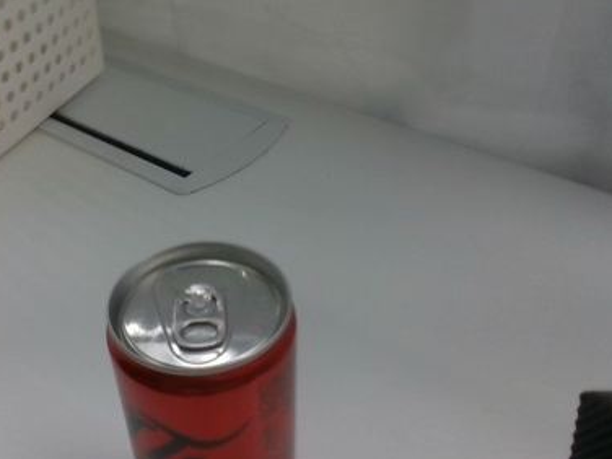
(1) Identify the one closer to the camera: point (344, 451) or point (529, 54).
Solution: Point (344, 451)
(2) Which is closest to the camera between point (362, 259) and point (132, 370)?
Solution: Point (132, 370)
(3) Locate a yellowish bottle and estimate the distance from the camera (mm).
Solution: No yellowish bottle visible
